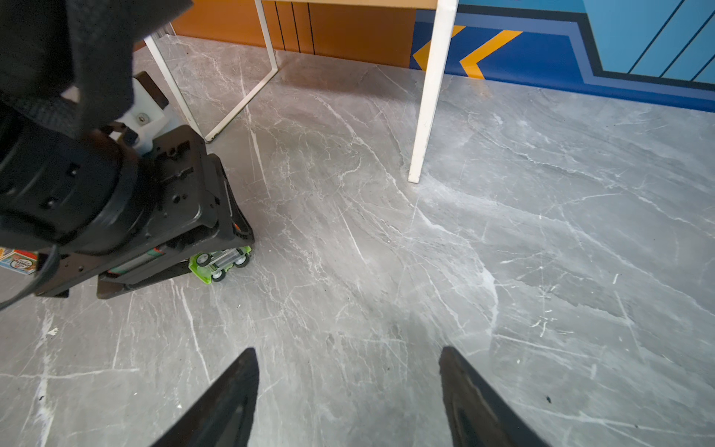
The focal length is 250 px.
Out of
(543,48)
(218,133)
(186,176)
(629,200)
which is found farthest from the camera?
(543,48)

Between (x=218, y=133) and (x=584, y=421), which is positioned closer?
(x=584, y=421)

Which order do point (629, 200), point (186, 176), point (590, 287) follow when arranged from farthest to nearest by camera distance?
point (629, 200)
point (590, 287)
point (186, 176)

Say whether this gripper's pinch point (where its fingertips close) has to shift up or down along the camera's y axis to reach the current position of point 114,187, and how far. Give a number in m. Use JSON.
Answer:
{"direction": "up", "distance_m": 0.063}

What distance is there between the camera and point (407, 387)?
17.5cm

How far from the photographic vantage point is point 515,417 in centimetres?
6.1

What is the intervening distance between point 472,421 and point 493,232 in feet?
0.68

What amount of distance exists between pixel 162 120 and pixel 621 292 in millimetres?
385

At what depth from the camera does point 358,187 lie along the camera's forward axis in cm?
28.4

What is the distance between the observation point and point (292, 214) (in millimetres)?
267

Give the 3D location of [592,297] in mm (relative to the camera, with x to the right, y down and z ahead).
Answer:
(199, 62, 204)

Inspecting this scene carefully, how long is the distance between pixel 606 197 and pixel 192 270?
404mm

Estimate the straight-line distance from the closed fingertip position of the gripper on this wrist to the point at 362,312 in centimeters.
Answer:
11.5

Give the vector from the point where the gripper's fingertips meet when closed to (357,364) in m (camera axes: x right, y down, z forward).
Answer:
(0.008, 0.052, 0.090)

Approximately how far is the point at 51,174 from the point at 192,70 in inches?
19.13

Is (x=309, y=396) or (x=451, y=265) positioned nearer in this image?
(x=309, y=396)

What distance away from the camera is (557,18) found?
358 millimetres

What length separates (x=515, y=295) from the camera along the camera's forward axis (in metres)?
0.21

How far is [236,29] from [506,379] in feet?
2.39

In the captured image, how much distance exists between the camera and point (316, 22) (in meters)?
0.49

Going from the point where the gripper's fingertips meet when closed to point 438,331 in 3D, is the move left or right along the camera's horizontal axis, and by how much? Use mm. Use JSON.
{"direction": "right", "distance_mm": 71}

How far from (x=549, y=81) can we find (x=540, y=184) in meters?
0.25

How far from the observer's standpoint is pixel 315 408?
171 millimetres

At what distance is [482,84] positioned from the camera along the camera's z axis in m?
0.40

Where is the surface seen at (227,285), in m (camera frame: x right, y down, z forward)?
(-0.109, 0.059, 0.224)

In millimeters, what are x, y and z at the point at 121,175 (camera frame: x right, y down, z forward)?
(-108, -18, 119)
